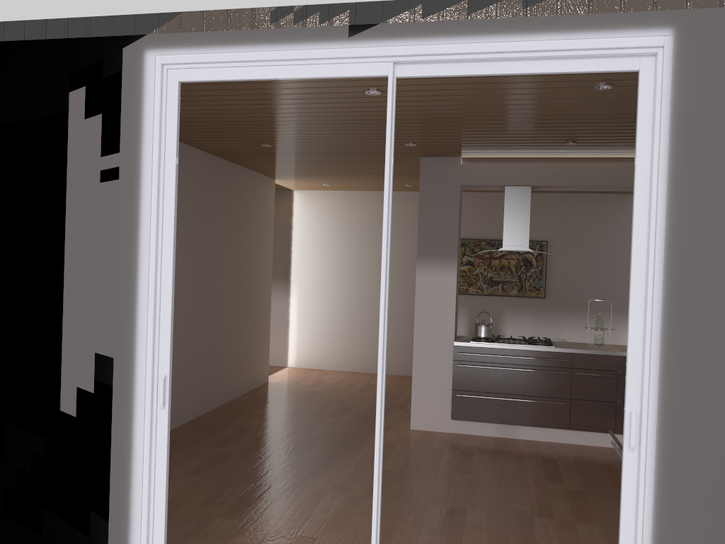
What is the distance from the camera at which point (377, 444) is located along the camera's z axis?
2.83 meters

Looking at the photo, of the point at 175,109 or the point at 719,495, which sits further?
the point at 175,109

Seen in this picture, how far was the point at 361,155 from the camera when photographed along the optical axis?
6234mm

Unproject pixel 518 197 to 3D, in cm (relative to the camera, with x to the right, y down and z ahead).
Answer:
(151, -72, 608)

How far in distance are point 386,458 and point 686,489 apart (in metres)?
3.04

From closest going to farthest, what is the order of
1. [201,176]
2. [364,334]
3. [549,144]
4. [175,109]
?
[175,109] < [549,144] < [201,176] < [364,334]

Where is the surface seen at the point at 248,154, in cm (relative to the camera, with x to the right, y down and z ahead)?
(-116, -120, 639)

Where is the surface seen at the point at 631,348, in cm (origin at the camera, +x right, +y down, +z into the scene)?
(112, 32, 262)

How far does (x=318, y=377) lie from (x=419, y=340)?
296 cm

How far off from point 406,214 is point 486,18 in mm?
6523

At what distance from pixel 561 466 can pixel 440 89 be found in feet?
10.8

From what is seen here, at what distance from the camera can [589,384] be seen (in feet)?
19.1

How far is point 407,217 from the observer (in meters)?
9.19

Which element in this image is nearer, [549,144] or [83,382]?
[83,382]

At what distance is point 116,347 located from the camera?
3.07 metres

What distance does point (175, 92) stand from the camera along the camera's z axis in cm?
303

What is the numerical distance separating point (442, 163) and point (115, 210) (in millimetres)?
3754

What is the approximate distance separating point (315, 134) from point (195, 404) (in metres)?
3.02

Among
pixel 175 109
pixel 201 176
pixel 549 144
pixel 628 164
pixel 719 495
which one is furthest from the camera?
pixel 201 176

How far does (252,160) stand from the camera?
6.80m

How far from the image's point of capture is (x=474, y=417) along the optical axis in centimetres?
603

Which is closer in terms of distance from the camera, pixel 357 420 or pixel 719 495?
pixel 719 495

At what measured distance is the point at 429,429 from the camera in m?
6.20
